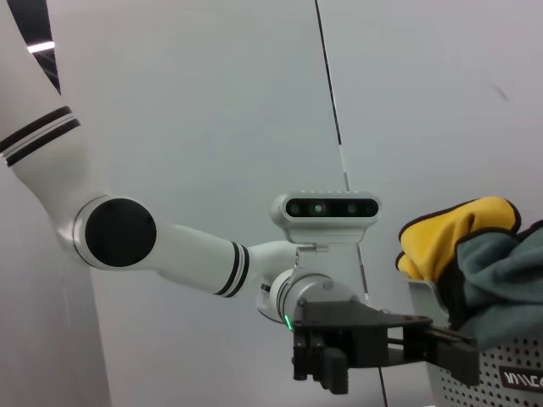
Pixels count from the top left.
Query: Looking at this photo, what's the depth of pixel [83, 160]? No need to be exact.
Result: 45cm
Query: Range to pixel [75, 353]? No need to be exact.
Result: 82cm
Query: Estimate the distance from the camera to pixel [466, 289]. No need to be exact.
Result: 47cm
Query: What's the range from the camera to pixel [256, 120]? No need to be exact.
Result: 76cm
Query: Depth-wise, which is further back, pixel [502, 211] or pixel [8, 329]?
Result: pixel [8, 329]
